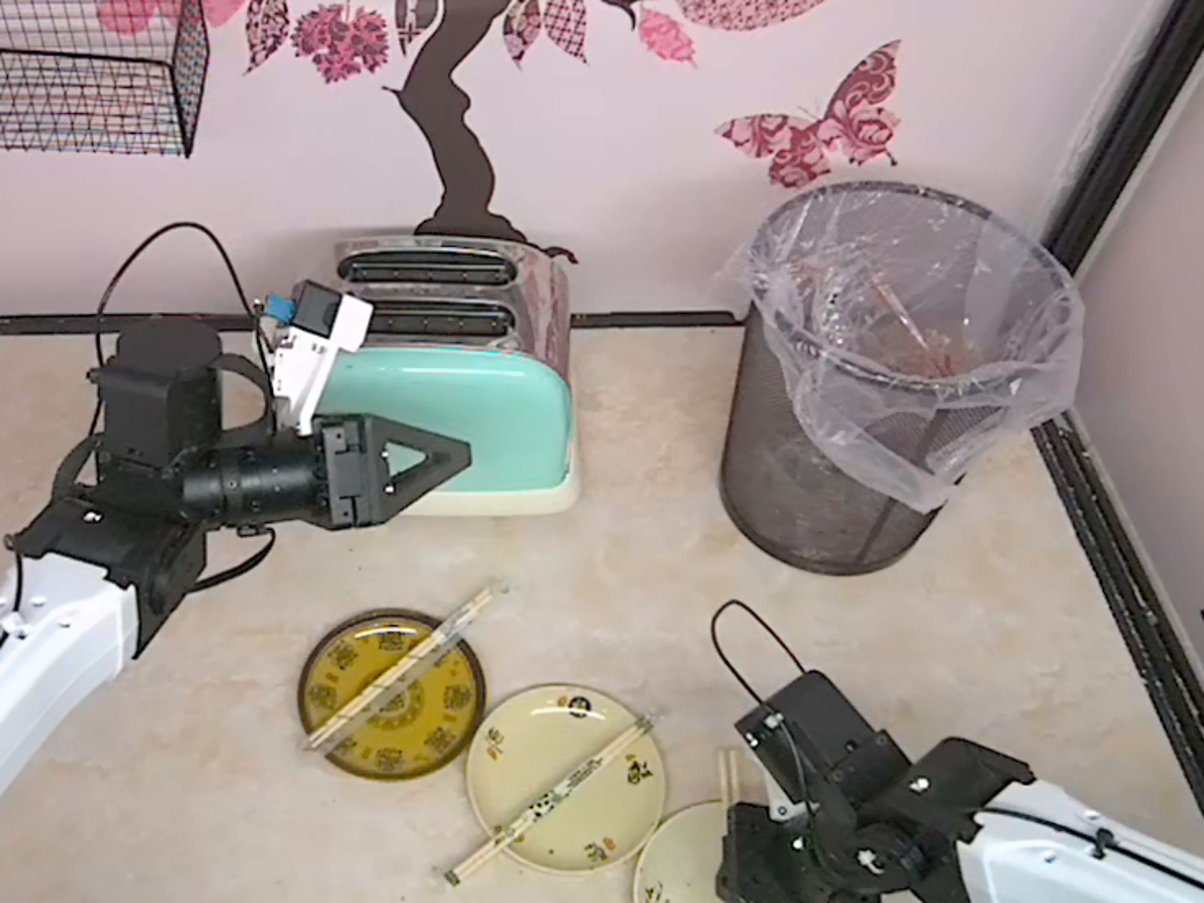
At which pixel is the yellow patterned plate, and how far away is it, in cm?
(426, 728), 95.0 cm
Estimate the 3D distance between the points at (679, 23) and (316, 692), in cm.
65.5
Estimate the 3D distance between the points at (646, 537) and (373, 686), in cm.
28.8
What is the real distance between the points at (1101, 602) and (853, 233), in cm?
39.3
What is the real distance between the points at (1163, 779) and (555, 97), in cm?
75.7
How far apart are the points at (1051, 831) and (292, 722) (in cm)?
55.7
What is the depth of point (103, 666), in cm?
58.4
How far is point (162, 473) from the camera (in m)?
0.635
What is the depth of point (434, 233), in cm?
119.5
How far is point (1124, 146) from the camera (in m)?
1.087
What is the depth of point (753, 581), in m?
1.050
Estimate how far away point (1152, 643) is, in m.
1.044
